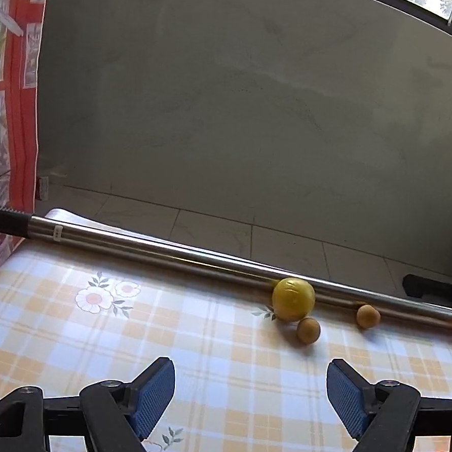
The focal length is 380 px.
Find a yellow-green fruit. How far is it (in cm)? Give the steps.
Pixel: (294, 296)
Edges: (293, 277), (293, 321)
Size in pixels = 321 - 277 = 44 px
True size ~ 4.5 cm
Distance = focal length * true size / size in pixels = 380 * 4.5 / 44 = 38.9 cm
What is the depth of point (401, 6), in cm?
103.4
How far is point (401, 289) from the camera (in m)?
1.436
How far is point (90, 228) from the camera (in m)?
0.414
